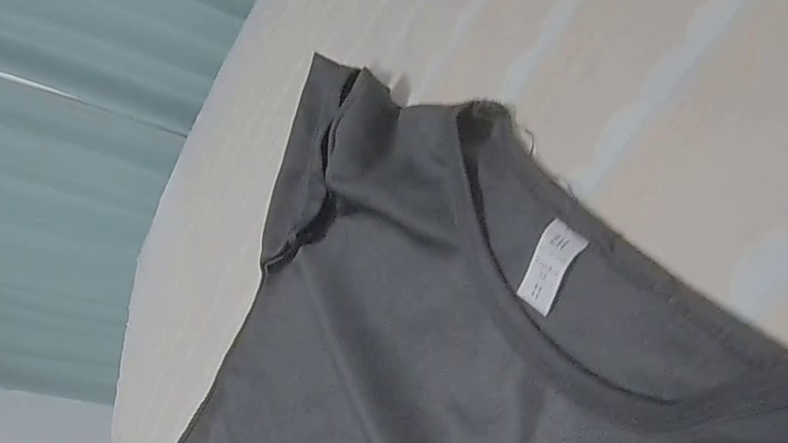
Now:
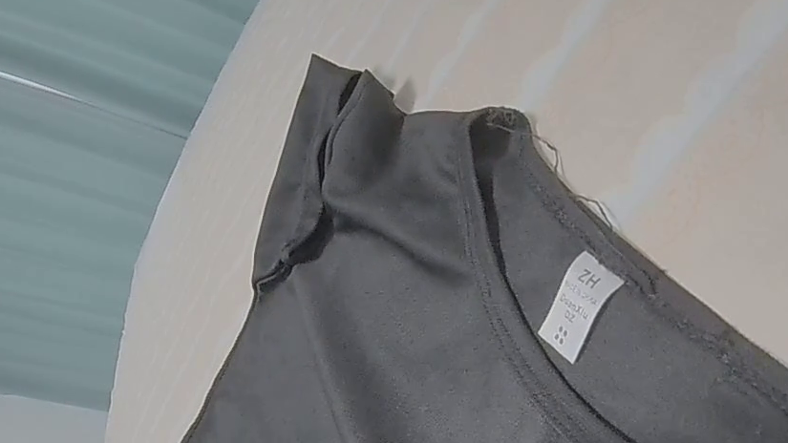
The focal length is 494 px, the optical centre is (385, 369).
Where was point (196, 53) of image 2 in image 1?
[195, 50]
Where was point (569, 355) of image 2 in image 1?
[543, 308]
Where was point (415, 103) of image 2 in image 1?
[409, 97]
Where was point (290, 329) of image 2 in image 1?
[297, 305]
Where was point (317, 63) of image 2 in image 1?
[319, 60]
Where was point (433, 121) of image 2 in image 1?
[425, 113]
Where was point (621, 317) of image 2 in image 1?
[585, 273]
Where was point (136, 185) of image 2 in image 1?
[137, 180]
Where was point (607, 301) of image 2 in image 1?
[574, 260]
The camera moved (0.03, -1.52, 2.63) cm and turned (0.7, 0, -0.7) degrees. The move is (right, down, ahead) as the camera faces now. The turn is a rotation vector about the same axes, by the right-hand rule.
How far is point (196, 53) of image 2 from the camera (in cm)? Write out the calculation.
Same point in image 1: (195, 50)
Lens distortion: too large to triangulate
Depth by eye ≈ 125.5 cm
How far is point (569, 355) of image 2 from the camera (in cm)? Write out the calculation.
Same point in image 1: (543, 308)
Lens distortion: small
Without the rotation = (543, 308) rotated by (-0.7, 0, 0.7) degrees = (543, 316)
Parallax in y = 316 - 355 = -39 px
Pixels from centre = 316 - 369 = -53 px
Depth = (focal length · move down - pixels from centre · move ahead) / parallax = (494 · (-1.52) - (-53) · 2.63) / (-39) = (-750.88 - (-139.39)) / (-39) = -611.49 / (-39) = 15.7 cm
